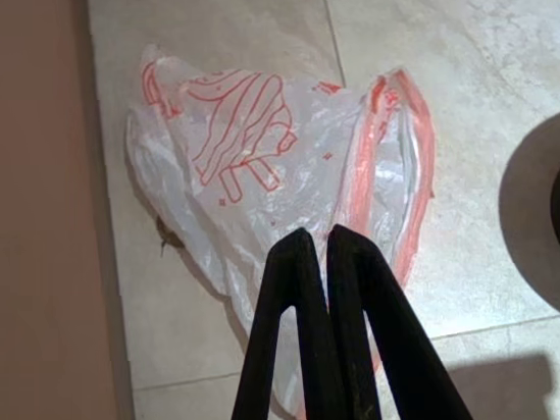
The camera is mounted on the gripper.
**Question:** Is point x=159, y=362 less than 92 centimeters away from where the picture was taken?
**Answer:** yes

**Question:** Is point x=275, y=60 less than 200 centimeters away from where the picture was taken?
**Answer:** yes

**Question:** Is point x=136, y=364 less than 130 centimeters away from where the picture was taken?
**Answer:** yes

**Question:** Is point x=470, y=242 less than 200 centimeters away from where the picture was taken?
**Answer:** yes

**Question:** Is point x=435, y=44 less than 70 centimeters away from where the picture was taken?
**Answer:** no

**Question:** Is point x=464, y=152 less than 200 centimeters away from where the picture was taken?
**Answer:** yes

